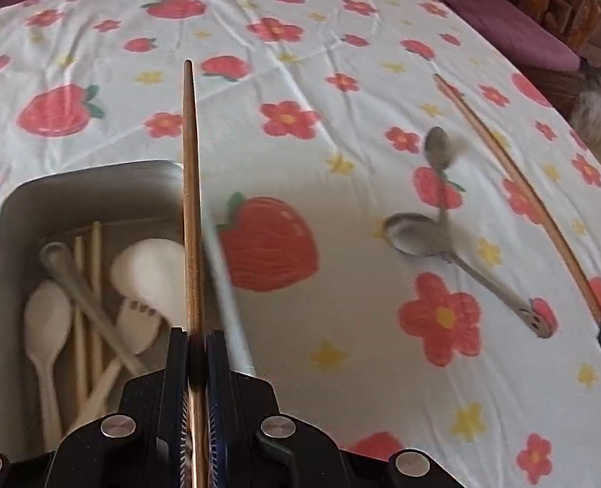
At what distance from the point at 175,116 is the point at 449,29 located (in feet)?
1.618

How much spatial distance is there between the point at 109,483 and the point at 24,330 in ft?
0.601

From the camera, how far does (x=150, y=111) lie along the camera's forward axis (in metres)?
0.351

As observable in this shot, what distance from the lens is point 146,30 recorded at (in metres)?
0.437

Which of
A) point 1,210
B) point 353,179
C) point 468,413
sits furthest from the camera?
point 353,179

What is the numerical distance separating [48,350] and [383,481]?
19.8 centimetres

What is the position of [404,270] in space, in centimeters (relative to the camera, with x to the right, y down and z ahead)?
(7.5, 1.9, 30.3)

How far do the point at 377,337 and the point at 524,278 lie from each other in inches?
6.10

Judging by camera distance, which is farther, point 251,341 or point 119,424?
point 251,341

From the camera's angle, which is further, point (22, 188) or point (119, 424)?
point (22, 188)

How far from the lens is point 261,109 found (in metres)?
0.379

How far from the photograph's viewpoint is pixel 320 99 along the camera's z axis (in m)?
0.404

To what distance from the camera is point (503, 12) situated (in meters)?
1.042

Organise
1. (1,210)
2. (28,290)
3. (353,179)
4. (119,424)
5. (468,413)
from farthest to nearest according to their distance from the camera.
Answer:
(353,179)
(468,413)
(28,290)
(1,210)
(119,424)

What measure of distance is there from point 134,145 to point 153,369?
188 millimetres

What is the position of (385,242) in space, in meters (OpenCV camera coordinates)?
(0.063, -0.001, 0.315)

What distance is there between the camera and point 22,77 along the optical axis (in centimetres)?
35.5

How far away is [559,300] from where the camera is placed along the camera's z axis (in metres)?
0.323

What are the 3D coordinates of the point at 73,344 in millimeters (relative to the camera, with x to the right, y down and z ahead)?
(-125, 59, 215)

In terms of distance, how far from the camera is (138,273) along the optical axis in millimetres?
231

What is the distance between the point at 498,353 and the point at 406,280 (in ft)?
0.291

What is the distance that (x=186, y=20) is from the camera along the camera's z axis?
0.463 metres

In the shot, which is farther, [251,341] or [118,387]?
[251,341]
